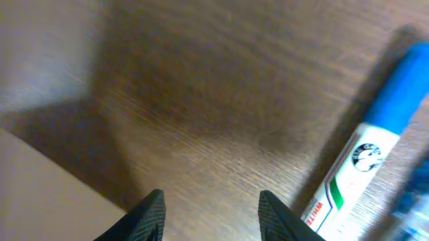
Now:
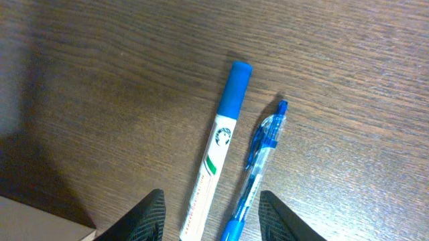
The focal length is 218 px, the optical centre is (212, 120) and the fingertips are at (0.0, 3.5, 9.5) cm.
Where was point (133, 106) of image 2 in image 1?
[232, 90]
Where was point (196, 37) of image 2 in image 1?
[352, 1]
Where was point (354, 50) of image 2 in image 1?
out of view
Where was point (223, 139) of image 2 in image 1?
[366, 161]
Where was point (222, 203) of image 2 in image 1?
out of view
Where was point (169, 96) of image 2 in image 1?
[289, 85]
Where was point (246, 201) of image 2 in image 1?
out of view
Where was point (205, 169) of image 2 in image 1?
[325, 195]
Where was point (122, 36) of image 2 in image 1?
out of view
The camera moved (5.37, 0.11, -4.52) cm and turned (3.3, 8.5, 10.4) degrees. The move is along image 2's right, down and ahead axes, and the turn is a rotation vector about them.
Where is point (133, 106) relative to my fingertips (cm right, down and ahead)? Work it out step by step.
Match in image 1: (232, 90)
Lens distortion: small
Without the rotation = (232, 90) rotated by (-3.3, -8.5, -10.4) degrees = (195, 103)
Shift in x = 195 - 133 = 62 px
Pixels from centre = 195 - 212 = -17 px
Depth = (focal length * move right - pixels from centre * move ahead) / shift = (218 * 5.37 - (-17) * (-4.52)) / 62 = (1170.66 - 76.84) / 62 = 1093.82 / 62 = 17.6 cm
Right of the camera = (x - centre x) * depth / focal length = (133 - 212) * 17.6 / 218 = -6.4 cm
Down from the camera = (y - centre y) * depth / focal length = (106 - 120) * 17.6 / 218 = -1.1 cm
Offset = (right, down, depth) - fingertips = (-6.4, -1.1, 17.6) - (0.0, 3.5, 9.5) = (-6.4, -4.6, 8.1) cm
Would the fingertips close on that exact spot? no
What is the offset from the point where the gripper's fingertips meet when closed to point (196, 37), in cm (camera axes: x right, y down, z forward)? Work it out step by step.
Match in image 1: (352, 1)
Lens distortion: small
Without the rotation = (352, 1) rotated by (-3.3, -8.5, -10.4) degrees = (287, 6)
Shift in x = 287 - 196 = 91 px
Pixels from centre = 287 - 212 = 75 px
Depth = (focal length * move right - pixels from centre * move ahead) / shift = (218 * 5.37 - 75 * (-4.52)) / 91 = (1170.66 - (-339)) / 91 = 1509.66 / 91 = 16.6 cm
Right of the camera = (x - centre x) * depth / focal length = (196 - 212) * 16.6 / 218 = -1.2 cm
Down from the camera = (y - centre y) * depth / focal length = (37 - 120) * 16.6 / 218 = -6.3 cm
Offset = (right, down, depth) - fingertips = (-1.2, -6.3, 16.6) - (0.0, 3.5, 9.5) = (-1.2, -9.8, 7.1) cm
Would the fingertips close on that exact spot? no
